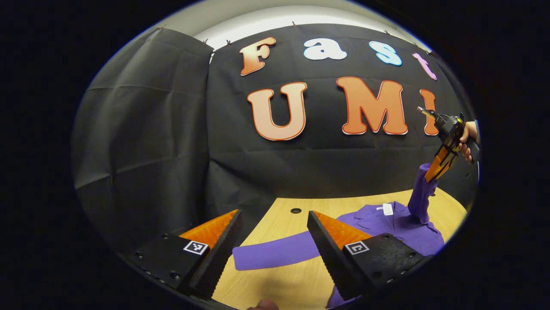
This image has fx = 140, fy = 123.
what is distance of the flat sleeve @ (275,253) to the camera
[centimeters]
35.4
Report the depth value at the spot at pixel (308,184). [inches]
29.6
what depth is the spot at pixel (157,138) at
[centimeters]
49.2
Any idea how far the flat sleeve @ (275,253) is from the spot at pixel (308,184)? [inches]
18.9
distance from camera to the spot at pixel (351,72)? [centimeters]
49.4
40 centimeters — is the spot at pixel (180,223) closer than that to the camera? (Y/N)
N.
